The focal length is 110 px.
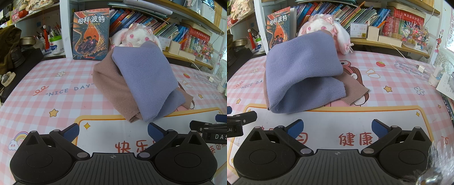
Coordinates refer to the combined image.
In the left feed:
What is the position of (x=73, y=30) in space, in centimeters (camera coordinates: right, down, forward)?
(-17.2, -28.9, 36.4)

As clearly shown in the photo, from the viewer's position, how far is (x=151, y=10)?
323 millimetres

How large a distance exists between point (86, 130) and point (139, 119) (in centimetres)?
11.2

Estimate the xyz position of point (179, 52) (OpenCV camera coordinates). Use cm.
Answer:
(35.8, -24.8, 46.1)

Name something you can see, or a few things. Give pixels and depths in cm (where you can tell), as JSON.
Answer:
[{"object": "watch", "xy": [7, 78]}, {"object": "pink checked table mat", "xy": [42, 92], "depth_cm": 27.5}, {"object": "folded tan knit garment", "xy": [113, 88], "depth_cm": 25.6}, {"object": "folded lavender cloth", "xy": [146, 79], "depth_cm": 19.4}, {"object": "white plush bunny", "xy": [136, 35], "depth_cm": 34.1}, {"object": "upright book", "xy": [90, 34], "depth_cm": 36.4}]

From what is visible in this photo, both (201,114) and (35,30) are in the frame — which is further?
(35,30)

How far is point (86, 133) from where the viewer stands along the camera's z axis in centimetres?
19.7

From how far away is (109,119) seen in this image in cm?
22.3

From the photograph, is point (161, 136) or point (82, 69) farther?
point (82, 69)

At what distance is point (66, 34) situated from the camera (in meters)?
0.375

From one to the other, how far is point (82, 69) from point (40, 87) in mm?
166

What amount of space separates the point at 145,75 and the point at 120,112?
0.089m

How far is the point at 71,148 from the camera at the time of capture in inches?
2.56

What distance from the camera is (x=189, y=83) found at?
34.7cm

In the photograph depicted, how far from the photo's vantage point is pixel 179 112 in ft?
0.794

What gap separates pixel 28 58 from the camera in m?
0.372

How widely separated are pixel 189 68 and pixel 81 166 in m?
0.648

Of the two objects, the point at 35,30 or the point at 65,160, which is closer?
the point at 65,160
